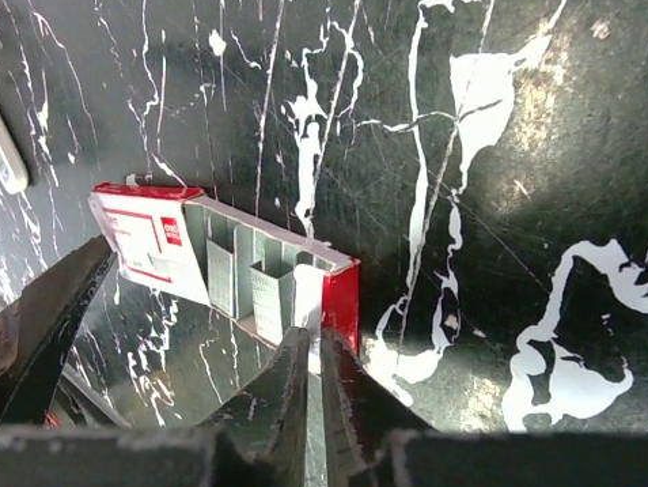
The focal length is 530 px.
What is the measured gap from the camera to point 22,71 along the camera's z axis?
0.25 meters

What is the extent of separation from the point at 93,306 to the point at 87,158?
4.38 inches

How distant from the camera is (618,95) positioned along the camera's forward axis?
85mm

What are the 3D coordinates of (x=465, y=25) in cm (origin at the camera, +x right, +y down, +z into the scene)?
(2.6, -4.0, 9.9)

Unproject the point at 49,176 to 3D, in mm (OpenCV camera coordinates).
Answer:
(-145, -35, 282)

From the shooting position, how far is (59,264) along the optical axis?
0.756ft

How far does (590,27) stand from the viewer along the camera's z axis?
0.09m

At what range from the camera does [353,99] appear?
0.402ft

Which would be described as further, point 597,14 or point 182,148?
point 182,148

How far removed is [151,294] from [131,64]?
10.6 cm

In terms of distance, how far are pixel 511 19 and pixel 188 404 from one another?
9.23 inches

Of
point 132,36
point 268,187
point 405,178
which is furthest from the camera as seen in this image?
point 132,36

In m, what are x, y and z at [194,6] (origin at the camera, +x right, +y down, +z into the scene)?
(-0.036, -0.065, 0.149)

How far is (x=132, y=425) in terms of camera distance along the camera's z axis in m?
0.35

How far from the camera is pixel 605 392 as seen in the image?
0.10 meters

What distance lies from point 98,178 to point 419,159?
6.80 inches

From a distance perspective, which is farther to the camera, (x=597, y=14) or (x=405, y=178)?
(x=405, y=178)

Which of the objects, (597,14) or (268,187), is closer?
(597,14)

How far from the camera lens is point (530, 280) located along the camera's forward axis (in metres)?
0.11

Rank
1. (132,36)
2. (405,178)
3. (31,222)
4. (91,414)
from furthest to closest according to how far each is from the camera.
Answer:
(91,414)
(31,222)
(132,36)
(405,178)

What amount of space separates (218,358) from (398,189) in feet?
0.43

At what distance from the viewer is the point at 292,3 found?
125 millimetres

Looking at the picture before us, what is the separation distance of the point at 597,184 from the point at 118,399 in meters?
0.34
